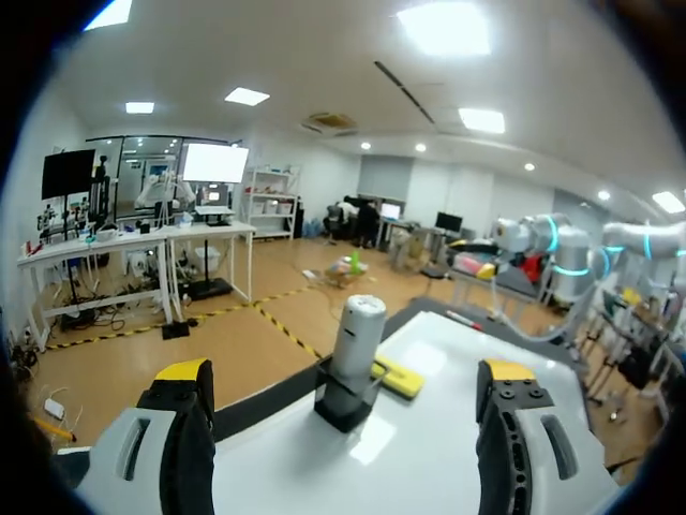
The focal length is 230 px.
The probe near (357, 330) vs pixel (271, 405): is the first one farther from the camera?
no

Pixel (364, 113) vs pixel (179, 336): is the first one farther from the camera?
yes

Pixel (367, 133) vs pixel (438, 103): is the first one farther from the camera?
yes

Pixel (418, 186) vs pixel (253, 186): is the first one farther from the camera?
yes

